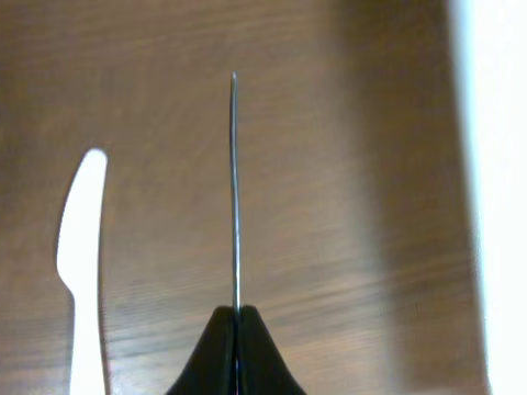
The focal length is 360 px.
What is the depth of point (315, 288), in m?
0.208
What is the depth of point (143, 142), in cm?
19.1
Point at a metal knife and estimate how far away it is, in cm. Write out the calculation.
Pixel: (78, 240)
Opposite edges: (58, 271), (98, 272)
Size in pixels = sqrt((98 - 58)**2 + (272 - 271)**2) = 40 px
Actual size ~ 2.3 cm
Distance from the camera = focal length * actual size / size in pixels = 360 * 2.3 / 40 = 20.7 cm
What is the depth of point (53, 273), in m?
0.206
